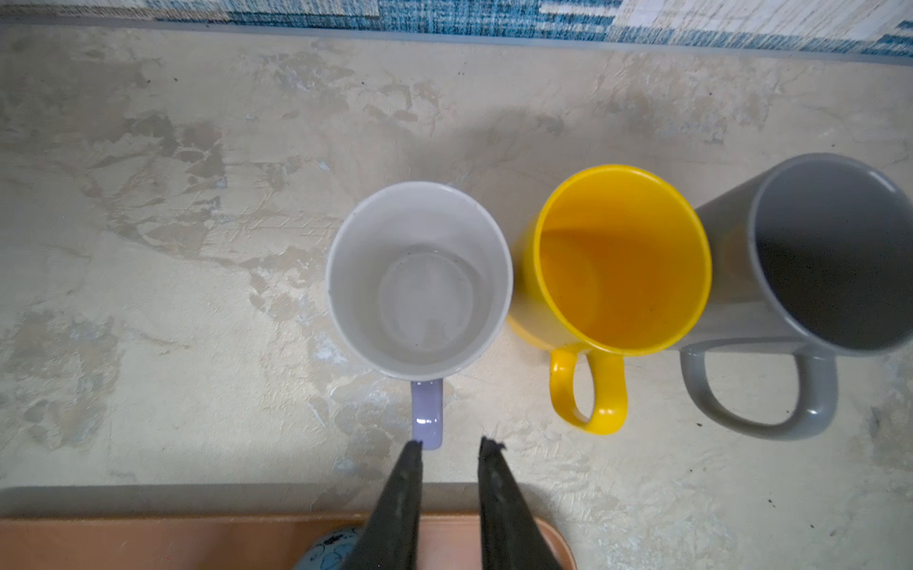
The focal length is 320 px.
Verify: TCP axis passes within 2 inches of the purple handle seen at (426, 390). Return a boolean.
True

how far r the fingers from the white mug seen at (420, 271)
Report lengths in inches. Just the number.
6.1

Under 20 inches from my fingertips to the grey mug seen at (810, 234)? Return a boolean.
True

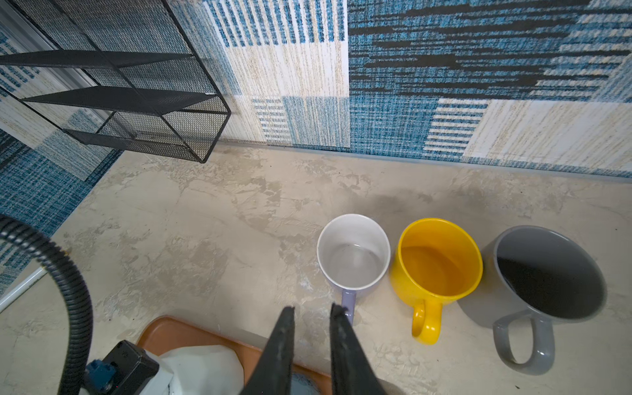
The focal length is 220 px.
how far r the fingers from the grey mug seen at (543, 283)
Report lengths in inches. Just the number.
11.7

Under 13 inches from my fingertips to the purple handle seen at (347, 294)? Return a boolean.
True

